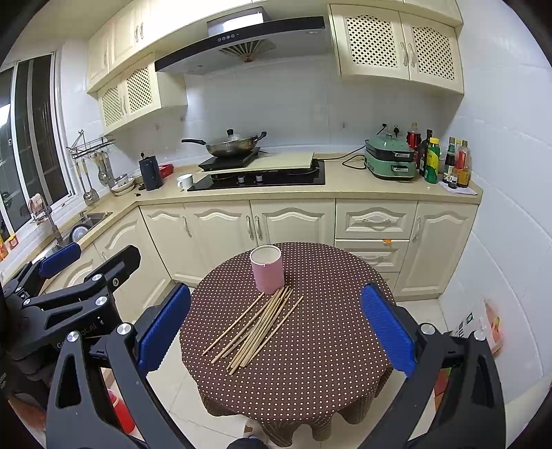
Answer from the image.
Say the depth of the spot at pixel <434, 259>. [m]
Approx. 0.941 m

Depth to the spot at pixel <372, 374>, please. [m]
Approx. 0.312 m

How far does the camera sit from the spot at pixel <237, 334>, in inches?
Approx. 17.3 in

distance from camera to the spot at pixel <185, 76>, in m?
Approx. 1.203 m

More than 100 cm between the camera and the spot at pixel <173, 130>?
Yes

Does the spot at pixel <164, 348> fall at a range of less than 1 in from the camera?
No

